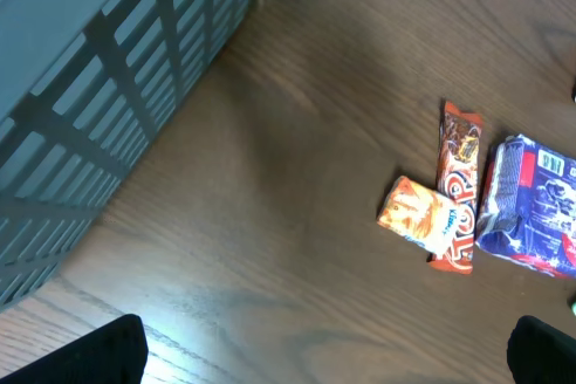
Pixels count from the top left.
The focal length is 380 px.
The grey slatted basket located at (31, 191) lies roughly 15.9cm from the fingertips.
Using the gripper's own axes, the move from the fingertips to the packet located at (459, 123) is 14.3cm to the right, 3.1cm down and 33.1cm forward.
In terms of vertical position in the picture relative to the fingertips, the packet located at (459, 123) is further up.
